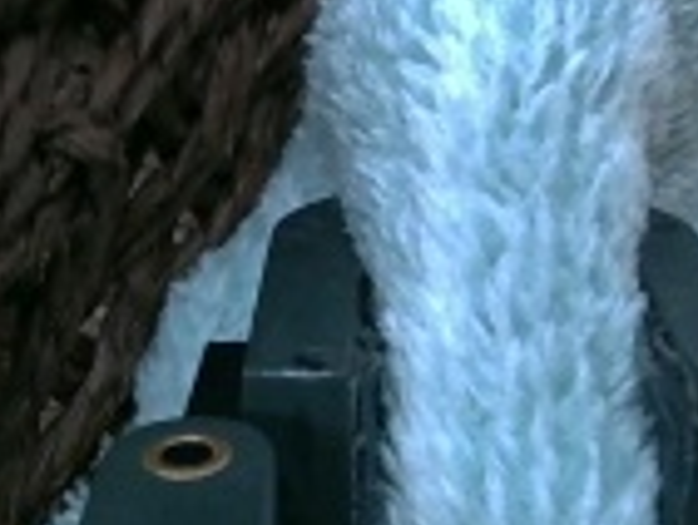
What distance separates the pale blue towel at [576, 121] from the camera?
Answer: Approximately 7.9 centimeters
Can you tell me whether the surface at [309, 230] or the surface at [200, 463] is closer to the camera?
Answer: The surface at [200, 463]
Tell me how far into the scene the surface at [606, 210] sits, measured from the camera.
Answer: Approximately 8.0 centimeters
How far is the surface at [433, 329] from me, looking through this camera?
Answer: Approximately 7.9 centimeters
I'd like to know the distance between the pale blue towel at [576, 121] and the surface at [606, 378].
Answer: Approximately 1.9 centimeters
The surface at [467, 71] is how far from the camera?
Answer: Approximately 7.9 centimeters
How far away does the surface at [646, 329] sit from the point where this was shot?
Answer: Approximately 8.2 centimeters
